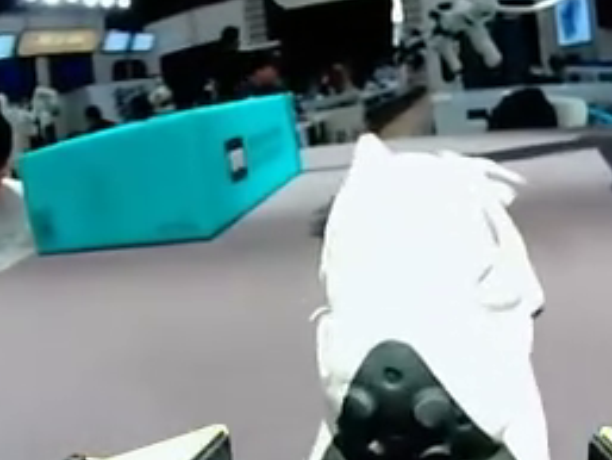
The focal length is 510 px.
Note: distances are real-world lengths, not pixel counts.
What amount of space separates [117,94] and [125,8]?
1140mm

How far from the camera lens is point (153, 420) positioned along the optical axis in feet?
0.820

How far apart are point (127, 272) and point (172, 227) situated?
3.47 inches

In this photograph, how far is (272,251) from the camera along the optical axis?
1.596ft

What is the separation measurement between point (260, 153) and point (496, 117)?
119.0 centimetres

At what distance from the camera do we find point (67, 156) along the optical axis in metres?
0.586

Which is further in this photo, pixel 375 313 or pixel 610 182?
pixel 610 182

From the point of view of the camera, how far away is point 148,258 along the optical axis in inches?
21.09

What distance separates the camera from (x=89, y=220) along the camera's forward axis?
0.608 meters

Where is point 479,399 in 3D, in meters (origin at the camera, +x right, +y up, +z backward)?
(0.050, -0.050, -0.136)

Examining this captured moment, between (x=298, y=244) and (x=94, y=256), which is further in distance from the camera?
(x=94, y=256)

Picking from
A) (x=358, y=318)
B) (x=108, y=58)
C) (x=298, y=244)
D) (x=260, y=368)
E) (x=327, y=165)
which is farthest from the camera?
(x=108, y=58)

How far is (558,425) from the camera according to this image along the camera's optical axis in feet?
0.603

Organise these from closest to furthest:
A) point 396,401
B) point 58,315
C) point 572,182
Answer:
point 396,401, point 58,315, point 572,182

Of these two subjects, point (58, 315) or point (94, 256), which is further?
point (94, 256)

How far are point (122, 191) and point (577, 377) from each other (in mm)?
522

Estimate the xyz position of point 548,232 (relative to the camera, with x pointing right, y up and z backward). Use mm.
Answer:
(213, -1, -408)

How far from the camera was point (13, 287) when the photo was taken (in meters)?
0.536

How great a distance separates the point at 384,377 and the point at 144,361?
22.7cm

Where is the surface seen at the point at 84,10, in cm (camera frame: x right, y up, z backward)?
(-291.3, 269.4, -551.0)

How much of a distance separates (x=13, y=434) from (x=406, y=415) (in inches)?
9.77

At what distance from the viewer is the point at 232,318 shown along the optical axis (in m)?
0.359

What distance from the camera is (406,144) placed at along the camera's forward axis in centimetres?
101.7
